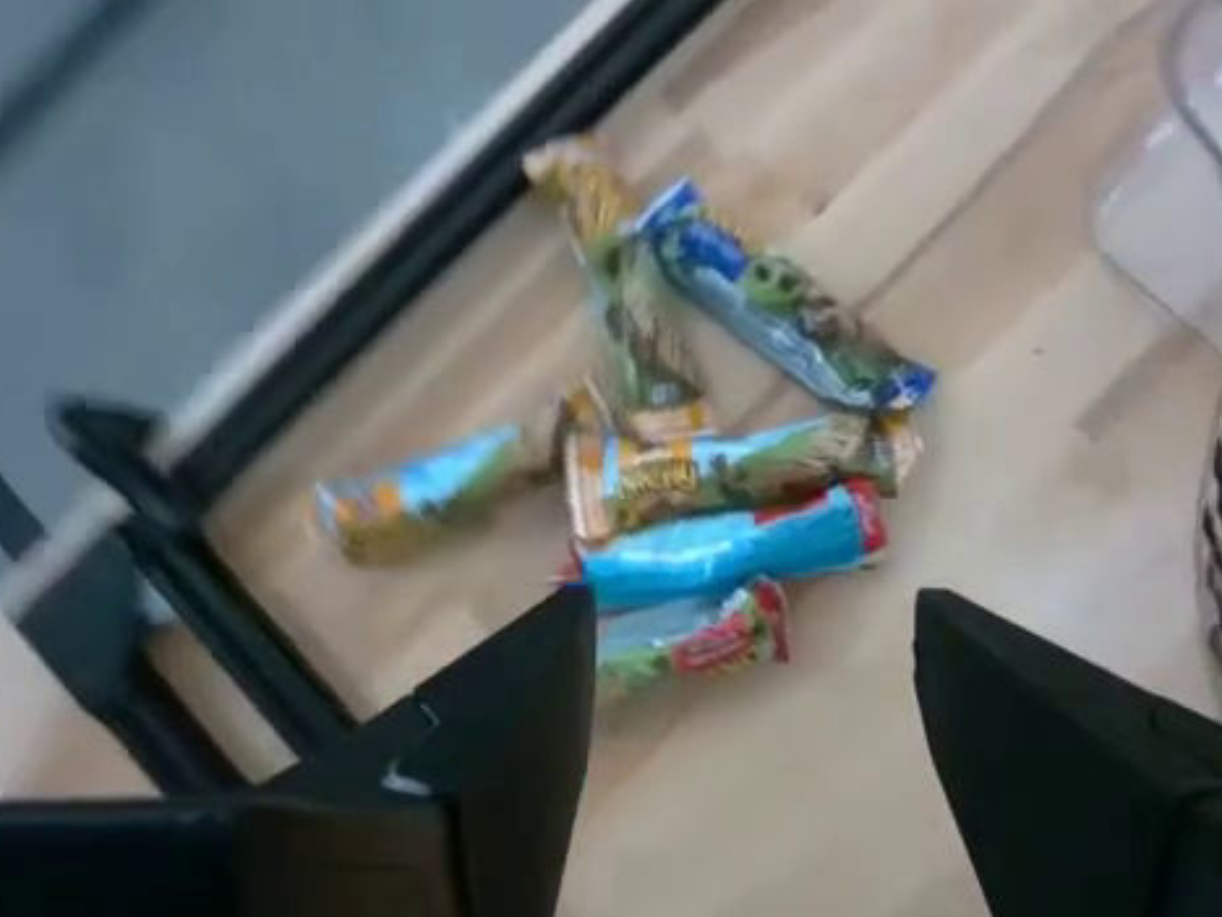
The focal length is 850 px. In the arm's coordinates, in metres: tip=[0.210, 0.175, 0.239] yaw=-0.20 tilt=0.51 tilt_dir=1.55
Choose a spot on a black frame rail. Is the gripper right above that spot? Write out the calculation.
Black frame rail: pixel (82, 623)
Spot straight below the gripper: (767, 612)
Gap right in the picture: about -0.285 m
Gap up in the picture: about -0.004 m
Picture right, in the arm's axes = (cos(yaw), sin(yaw)) = (cos(-0.20), sin(-0.20)) = (0.980, -0.199)
Picture up, in the arm's axes = (-sin(yaw), cos(yaw)) = (0.199, 0.980)
Move = gap right * picture right + gap up * picture up = -0.285 * (0.980, -0.199) + (-0.004) * (0.199, 0.980) = (-0.280, 0.053) m
New position = tip + move = (0.210, 0.175) + (-0.280, 0.053) = (-0.070, 0.228) m
Length of the move = sqrt((-0.280)^2 + 0.053^2) = 0.285 m
Lined up (within 0.02 m)? 0.285 >= 0.02, so no
